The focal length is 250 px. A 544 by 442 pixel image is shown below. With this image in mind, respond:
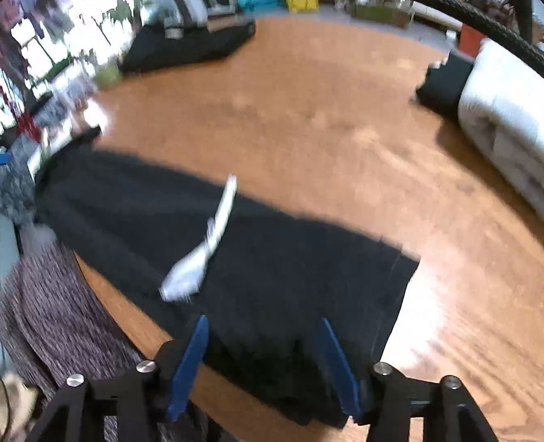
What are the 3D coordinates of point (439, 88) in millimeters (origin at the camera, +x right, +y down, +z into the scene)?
(206, -171, 231)

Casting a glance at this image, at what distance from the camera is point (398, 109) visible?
0.864ft

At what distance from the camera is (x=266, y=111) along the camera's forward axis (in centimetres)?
29.9

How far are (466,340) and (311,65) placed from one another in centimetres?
40.3

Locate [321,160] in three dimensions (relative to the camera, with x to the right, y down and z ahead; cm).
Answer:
(4.9, -6.0, 24.2)

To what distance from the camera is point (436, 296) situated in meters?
0.160

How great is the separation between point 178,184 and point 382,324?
0.234 meters

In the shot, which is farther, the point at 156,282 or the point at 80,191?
the point at 80,191

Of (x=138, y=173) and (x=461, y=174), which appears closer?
(x=461, y=174)

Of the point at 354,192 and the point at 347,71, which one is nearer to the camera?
the point at 354,192

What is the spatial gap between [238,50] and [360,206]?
0.426m

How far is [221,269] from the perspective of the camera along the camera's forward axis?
201mm

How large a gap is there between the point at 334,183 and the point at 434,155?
12.0cm

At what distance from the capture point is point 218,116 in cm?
31.3

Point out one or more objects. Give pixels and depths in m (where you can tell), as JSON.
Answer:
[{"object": "black garment", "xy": [259, 261], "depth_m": 0.198}, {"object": "folded white blanket", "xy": [521, 130]}, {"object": "white tag", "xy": [202, 249], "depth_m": 0.209}, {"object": "wooden table", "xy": [300, 122], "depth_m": 0.276}]

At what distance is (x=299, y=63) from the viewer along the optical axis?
0.356 metres

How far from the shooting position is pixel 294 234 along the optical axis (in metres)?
0.205

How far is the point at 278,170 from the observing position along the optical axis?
9.67 inches
